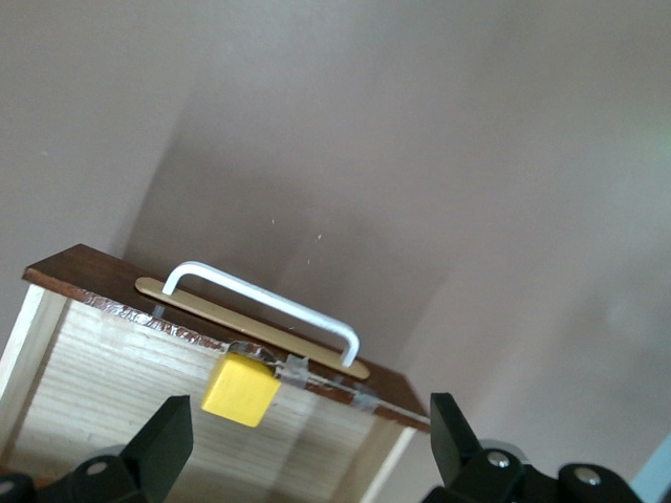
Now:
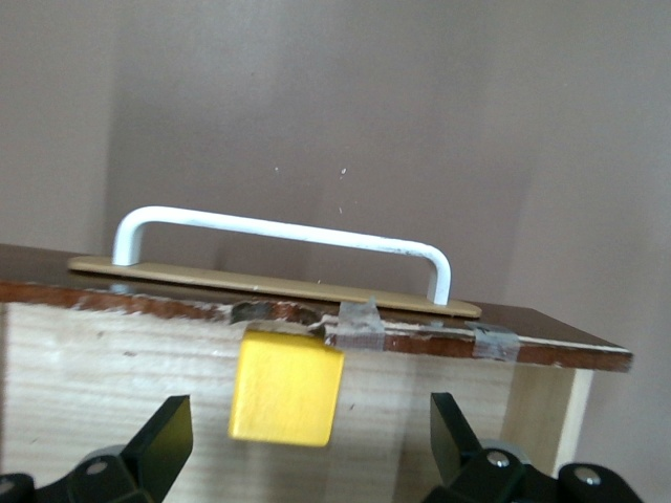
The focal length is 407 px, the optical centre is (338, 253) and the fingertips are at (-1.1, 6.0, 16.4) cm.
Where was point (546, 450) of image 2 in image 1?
[379, 462]
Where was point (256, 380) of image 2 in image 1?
[226, 383]
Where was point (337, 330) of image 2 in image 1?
[282, 372]
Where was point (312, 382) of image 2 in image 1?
[258, 392]
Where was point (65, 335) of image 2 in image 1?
[107, 315]
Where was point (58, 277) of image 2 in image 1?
[127, 293]
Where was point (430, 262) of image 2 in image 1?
[346, 341]
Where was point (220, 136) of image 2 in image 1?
[238, 187]
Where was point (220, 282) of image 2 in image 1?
[223, 321]
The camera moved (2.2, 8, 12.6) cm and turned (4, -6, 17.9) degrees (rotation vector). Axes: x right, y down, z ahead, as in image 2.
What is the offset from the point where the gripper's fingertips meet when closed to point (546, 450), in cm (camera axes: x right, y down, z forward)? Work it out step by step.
Match in image 1: (379, 462)
Lens distortion: small
Corrected for the turn = (379, 462) rotated by (-4, 6, -17.9) degrees = (496, 473)
Shift in x = 496 − 546 = -50 px
Pixels from centre = 496 − 338 = 158 px
Depth = (focal length × move right − pixels from centre × move ahead) ÷ shift = (407 × 2.2 − 158 × 12.6) ÷ (-50) = (895.4 − 1990.8) ÷ (-50) = -1095.4 ÷ (-50) = 21.9 cm
Right of the camera ≈ 11.3 cm
Down from the camera ≈ 10.8 cm
From the fingertips = (right, down, depth) − fingertips = (11.3, 10.8, 21.9) − (-1.1, 6.0, 16.4) = (12.4, 4.8, 5.5) cm
Between the fingers? no
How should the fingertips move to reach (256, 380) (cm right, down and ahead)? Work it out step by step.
Match in image 1: (226, 383)
Lens distortion: small
Corrected for the turn = (226, 383) rotated by (-4, 6, -17.9) degrees = (317, 434)
Shift in x = 317 − 256 = 61 px
Pixels from centre = 317 − 338 = -21 px
Depth = (focal length × move right − pixels from centre × move ahead) ÷ shift = (407 × 2.2 − (-21) × 12.6) ÷ 61 = (895.4 − (-264.6)) ÷ 61 = 1160 ÷ 61 = 19.0 cm
Right of the camera = (x − centre x) × depth ÷ focal length = (256 − 338) × 19.0 ÷ 407 = -3.8 cm
Down from the camera = (y − centre y) × depth ÷ focal length = (380 − 253) × 19.0 ÷ 407 = 5.9 cm
From the fingertips = (right, down, depth) − fingertips = (-3.8, 5.9, 19.0) − (-1.1, 6.0, 16.4) = (-2.7, -0.1, 2.6) cm
Between the fingers? no
